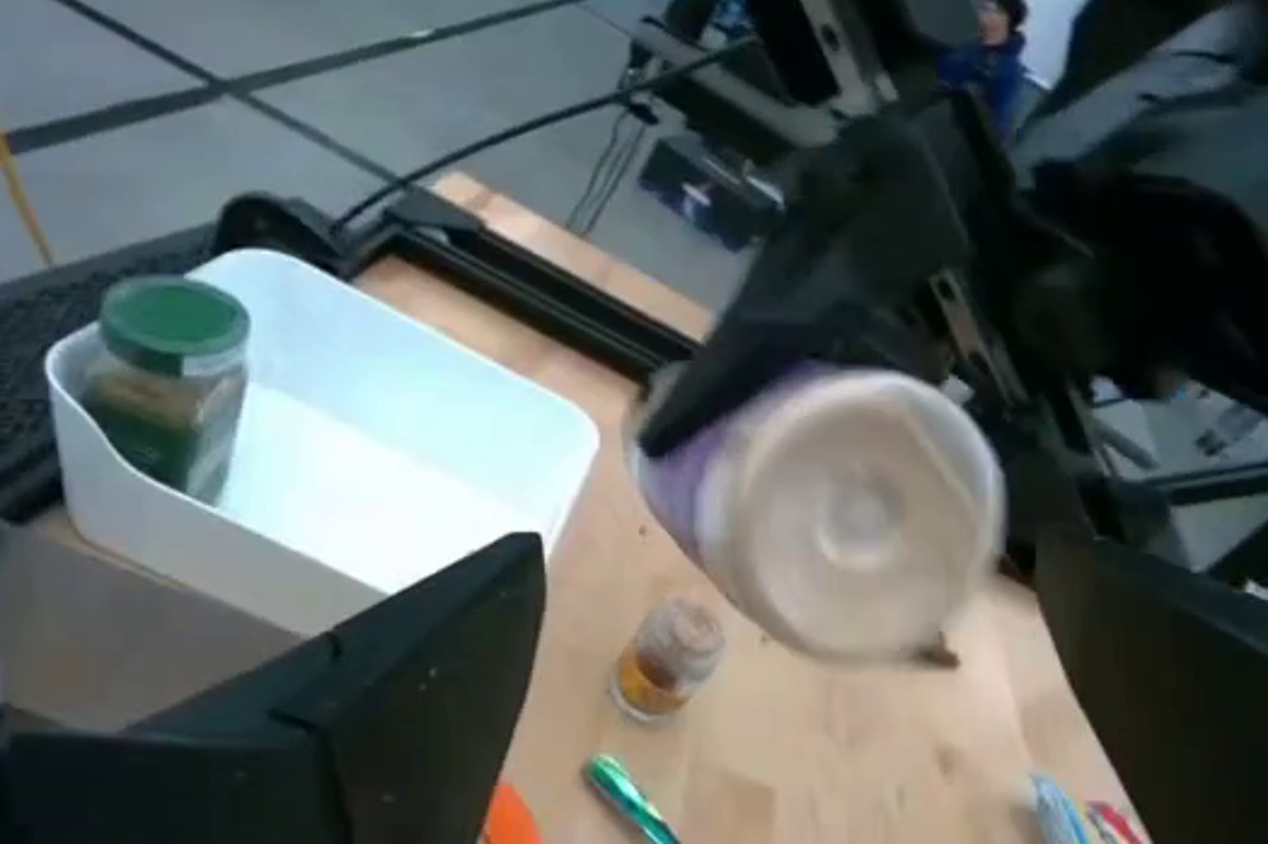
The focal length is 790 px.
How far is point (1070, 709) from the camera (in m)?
0.568
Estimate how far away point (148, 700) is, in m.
0.258
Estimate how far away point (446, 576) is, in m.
0.088
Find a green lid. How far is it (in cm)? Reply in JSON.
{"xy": [170, 322], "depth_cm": 27.7}
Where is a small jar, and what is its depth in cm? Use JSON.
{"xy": [165, 380], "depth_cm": 27.5}
